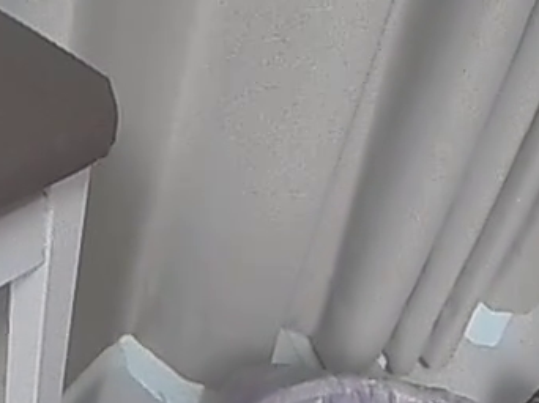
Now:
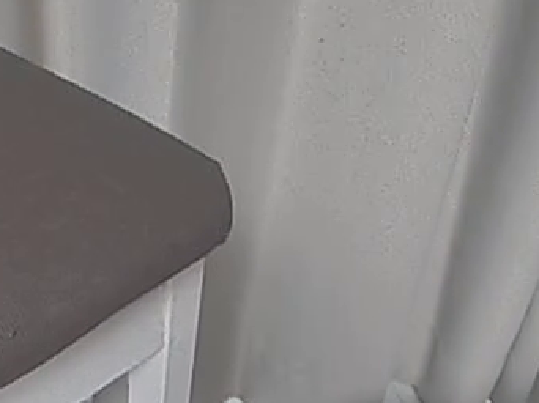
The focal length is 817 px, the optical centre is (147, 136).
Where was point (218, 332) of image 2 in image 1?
[109, 263]
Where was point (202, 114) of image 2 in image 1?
[103, 38]
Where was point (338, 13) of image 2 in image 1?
out of view
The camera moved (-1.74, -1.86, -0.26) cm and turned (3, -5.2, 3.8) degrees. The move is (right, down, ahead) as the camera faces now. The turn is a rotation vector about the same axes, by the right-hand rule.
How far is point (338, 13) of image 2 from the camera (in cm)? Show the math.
Same point in image 1: out of view, so can't triangulate
Estimated depth ≈ 56.4 cm
